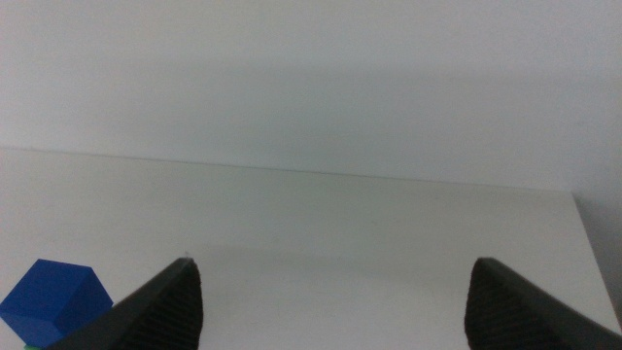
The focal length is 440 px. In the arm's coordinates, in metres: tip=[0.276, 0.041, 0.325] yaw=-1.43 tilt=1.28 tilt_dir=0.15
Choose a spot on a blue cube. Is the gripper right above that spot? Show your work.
Blue cube: at (53, 301)
Going straight down, the gripper lands: below the picture
Gap right in the picture ~ -0.203 m
Gap up in the picture ~ 0.128 m
Picture right, in the arm's axes = (cos(yaw), sin(yaw)) = (cos(-1.43), sin(-1.43)) = (0.140, -0.990)
Picture up, in the arm's axes = (-sin(yaw), cos(yaw)) = (0.990, 0.140)
Move = gap right * picture right + gap up * picture up = -0.203 * (0.140, -0.990) + 0.128 * (0.990, 0.140) = (0.098, 0.219) m
New position = tip + move = (0.276, 0.041) + (0.098, 0.219) = (0.374, 0.260) m
Length of the move = sqrt(0.098**2 + 0.219**2) = 0.240 m
Lined up (within 0.02 m)? 0.240 >= 0.02, so no
